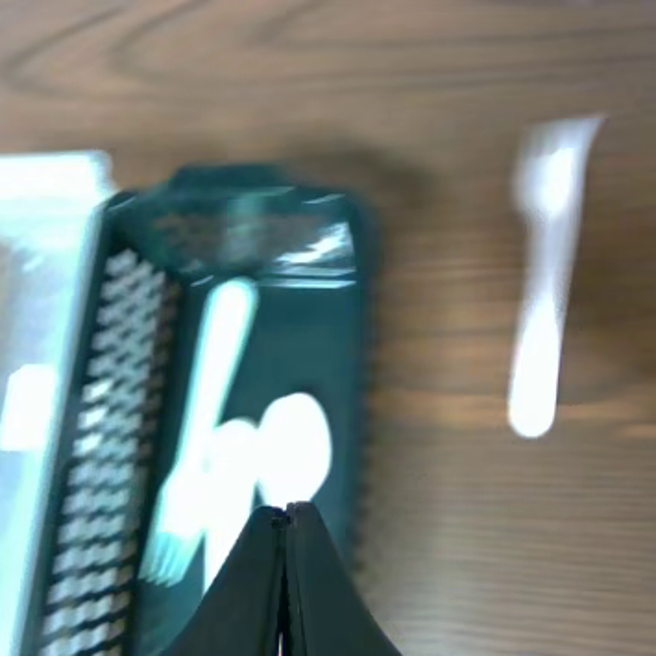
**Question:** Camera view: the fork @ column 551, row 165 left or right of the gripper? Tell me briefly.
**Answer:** Hmm, right.

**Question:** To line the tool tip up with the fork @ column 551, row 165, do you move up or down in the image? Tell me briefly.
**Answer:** Needs to go up.

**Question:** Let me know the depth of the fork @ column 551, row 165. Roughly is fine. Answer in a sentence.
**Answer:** It's 311 mm away.

